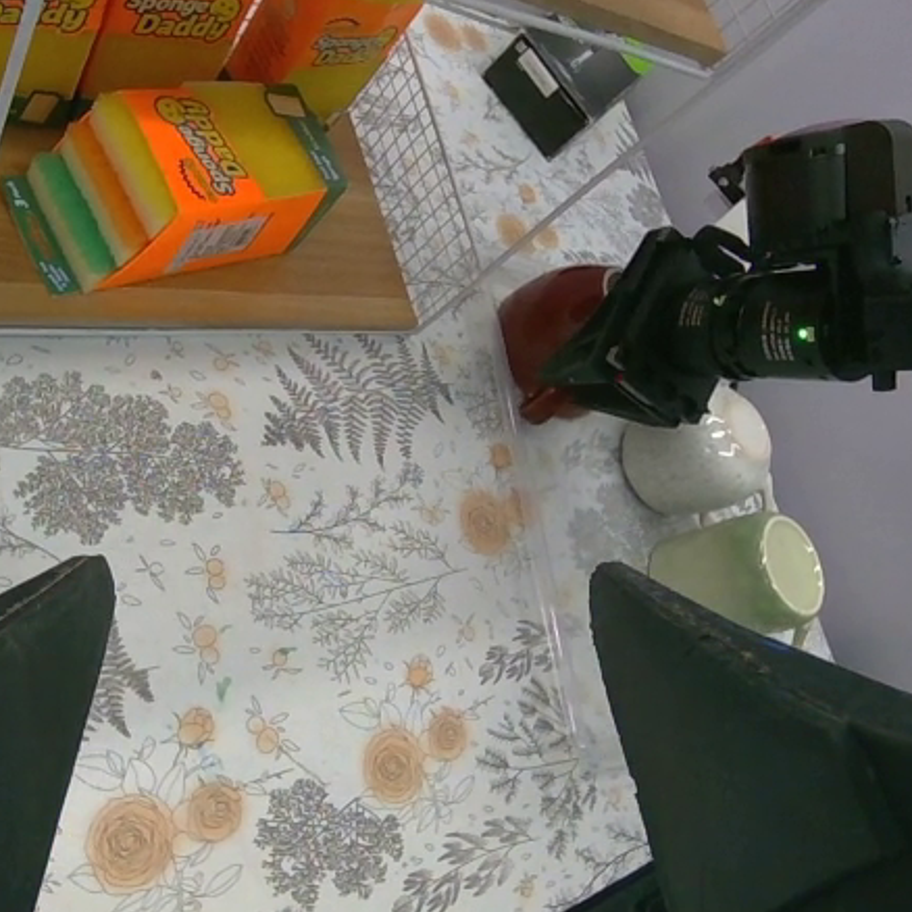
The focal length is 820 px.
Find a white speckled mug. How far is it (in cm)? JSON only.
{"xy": [698, 469], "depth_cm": 58.4}
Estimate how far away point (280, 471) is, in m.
0.466
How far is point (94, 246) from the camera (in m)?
0.408
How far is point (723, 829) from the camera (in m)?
0.096
